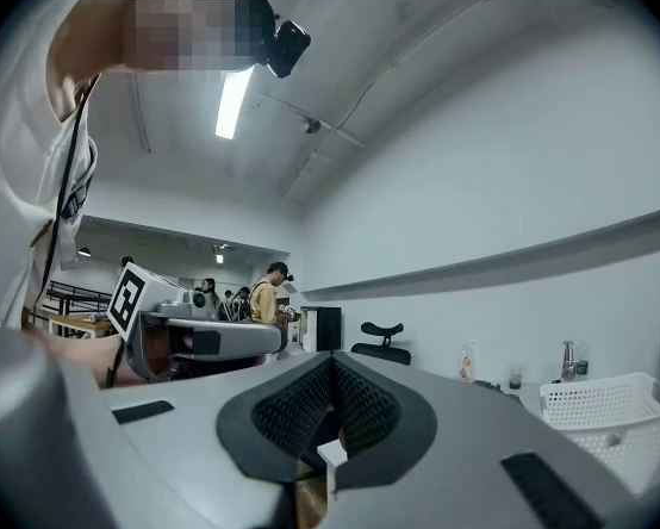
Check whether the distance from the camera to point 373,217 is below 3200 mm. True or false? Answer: true
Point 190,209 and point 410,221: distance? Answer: That's roughly 289.0 cm.
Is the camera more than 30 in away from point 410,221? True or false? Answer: true
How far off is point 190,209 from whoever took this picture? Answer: About 223.5 cm from the camera.
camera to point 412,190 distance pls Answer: Maybe 130.4 cm.
